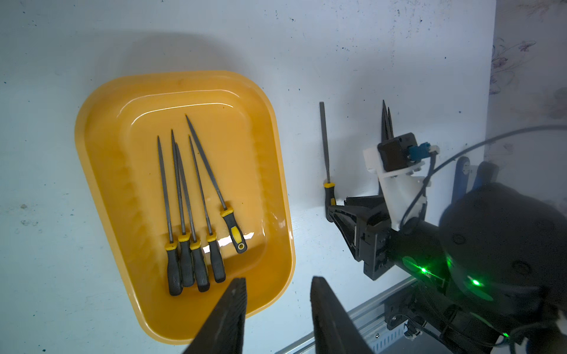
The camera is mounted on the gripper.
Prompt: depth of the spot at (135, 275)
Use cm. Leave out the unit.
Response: 18.6

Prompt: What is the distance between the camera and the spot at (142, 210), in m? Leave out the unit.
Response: 0.227

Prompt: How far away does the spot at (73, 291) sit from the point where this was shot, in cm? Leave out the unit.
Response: 21.8

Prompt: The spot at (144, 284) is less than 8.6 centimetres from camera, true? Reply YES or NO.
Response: NO

